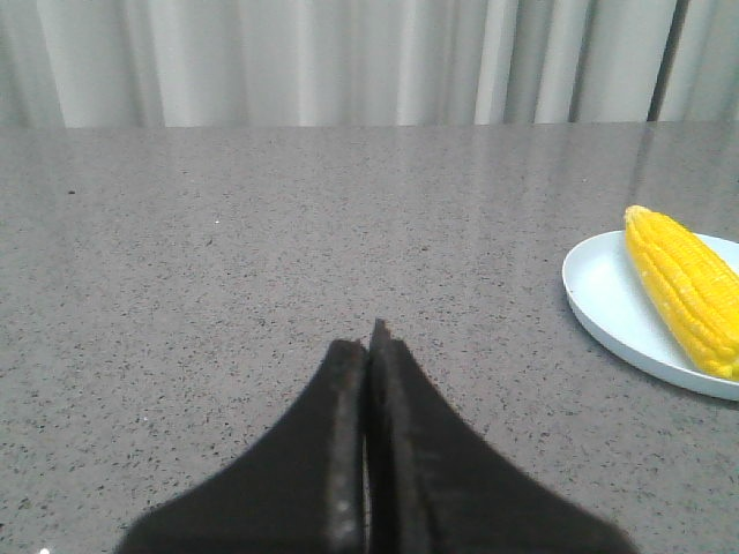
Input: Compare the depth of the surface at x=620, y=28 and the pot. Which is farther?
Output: pot not visible
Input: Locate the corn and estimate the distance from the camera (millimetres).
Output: x=685, y=290, 356 millimetres
